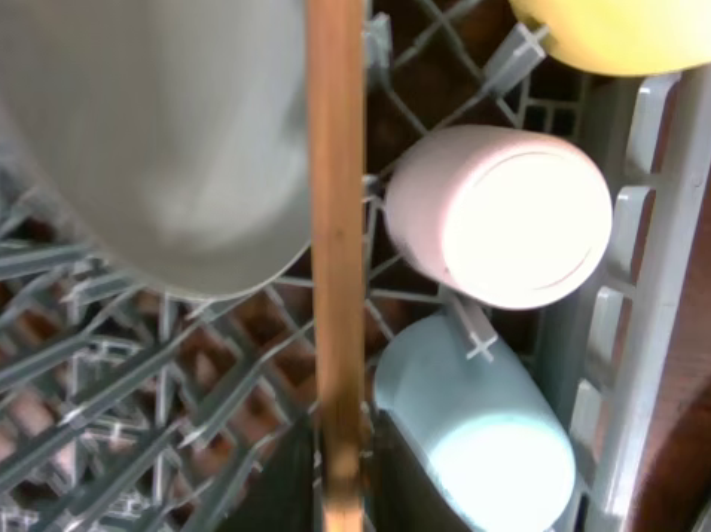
If you push the cup sideways from its right side, as seen from the camera, does it move away from the gripper or toward the gripper?
toward the gripper
To bring the cup to the middle of the view, should the viewport pan left or right?
right
Would the yellow bowl at column 616, row 34 sit on the right once the photo is rotated through 180 degrees?
no
If you cut the photo in half but wanted to keep the part of the yellow bowl at column 616, row 34, which half would you throw away, left or right?
left
